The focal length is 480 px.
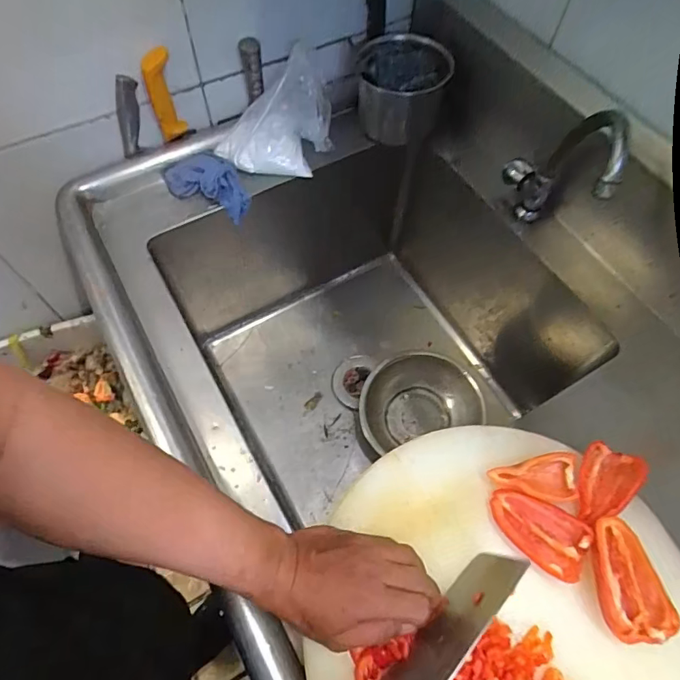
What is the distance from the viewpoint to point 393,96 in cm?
72.7

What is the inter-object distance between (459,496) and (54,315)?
81.3 centimetres

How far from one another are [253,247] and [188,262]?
0.377ft

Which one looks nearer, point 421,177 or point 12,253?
point 12,253

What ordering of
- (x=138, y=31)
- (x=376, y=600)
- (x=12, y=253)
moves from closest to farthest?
(x=376, y=600) < (x=138, y=31) < (x=12, y=253)

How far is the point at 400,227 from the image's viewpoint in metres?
1.010

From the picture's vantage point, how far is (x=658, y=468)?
64.2 centimetres

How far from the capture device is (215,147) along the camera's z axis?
29.60 inches

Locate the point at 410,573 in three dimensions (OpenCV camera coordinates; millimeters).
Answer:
(60, 197, 403)

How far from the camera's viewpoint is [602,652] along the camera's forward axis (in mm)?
423

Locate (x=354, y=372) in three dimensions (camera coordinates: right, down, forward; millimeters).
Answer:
(30, 67, 972)

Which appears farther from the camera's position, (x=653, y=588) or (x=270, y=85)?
(x=270, y=85)

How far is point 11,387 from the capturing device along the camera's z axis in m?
0.280

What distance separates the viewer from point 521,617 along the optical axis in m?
0.437

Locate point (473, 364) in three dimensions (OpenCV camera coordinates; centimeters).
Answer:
(28.2, 5.2, 100.9)

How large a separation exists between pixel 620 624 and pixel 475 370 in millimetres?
629

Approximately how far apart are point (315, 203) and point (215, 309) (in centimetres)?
29.8

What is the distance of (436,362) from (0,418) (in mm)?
747

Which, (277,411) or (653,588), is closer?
(653,588)

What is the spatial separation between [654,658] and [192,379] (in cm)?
54.6

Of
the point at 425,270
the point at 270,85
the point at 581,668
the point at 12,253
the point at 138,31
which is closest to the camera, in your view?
the point at 581,668

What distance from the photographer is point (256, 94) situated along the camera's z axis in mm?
709

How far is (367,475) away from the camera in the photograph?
486mm
